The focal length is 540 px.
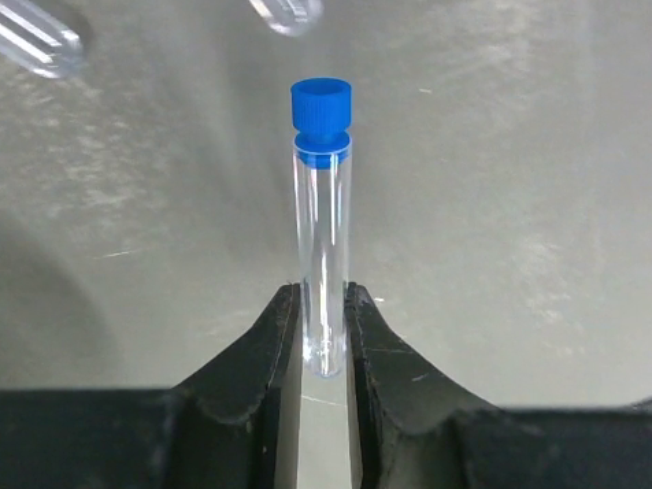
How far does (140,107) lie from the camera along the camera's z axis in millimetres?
137

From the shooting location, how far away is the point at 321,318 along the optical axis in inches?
6.07

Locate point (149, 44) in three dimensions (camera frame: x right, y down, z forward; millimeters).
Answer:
(-43, -49, 129)

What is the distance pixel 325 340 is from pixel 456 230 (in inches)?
2.13

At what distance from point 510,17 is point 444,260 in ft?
0.25

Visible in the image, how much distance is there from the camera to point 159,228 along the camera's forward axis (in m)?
0.16

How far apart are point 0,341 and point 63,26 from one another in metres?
0.10

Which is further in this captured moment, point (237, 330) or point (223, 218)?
point (237, 330)

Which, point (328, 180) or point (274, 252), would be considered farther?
point (274, 252)

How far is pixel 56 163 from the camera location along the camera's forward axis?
0.14m

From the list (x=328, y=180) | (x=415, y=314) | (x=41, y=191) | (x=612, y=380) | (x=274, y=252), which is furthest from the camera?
(x=612, y=380)

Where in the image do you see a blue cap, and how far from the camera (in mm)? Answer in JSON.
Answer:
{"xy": [322, 108], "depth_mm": 104}

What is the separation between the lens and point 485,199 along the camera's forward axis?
0.542ft

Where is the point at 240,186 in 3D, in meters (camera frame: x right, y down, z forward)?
(-0.025, -0.017, 0.153)

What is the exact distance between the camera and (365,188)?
15.8 cm

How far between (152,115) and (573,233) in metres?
0.14

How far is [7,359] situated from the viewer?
176 mm

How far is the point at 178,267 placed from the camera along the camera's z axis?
165mm
